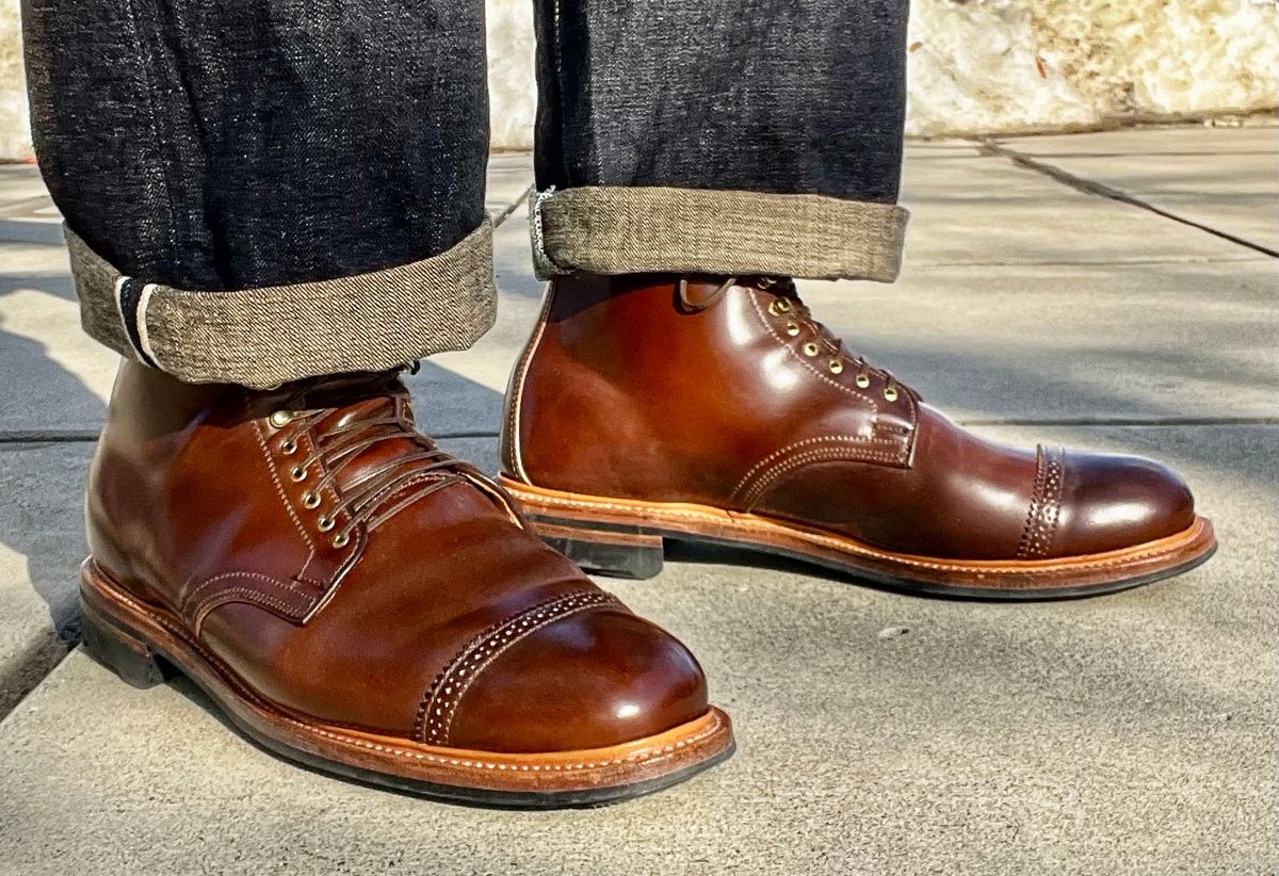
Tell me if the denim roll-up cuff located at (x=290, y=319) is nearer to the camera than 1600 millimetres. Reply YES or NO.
YES

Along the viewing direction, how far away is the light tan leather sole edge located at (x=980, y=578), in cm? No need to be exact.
90

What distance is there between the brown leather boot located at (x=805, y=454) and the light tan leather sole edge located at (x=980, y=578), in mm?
92

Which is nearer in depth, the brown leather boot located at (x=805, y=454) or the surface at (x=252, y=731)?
surface at (x=252, y=731)

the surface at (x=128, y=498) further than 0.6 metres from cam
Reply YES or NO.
YES

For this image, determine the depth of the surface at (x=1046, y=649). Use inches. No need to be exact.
34

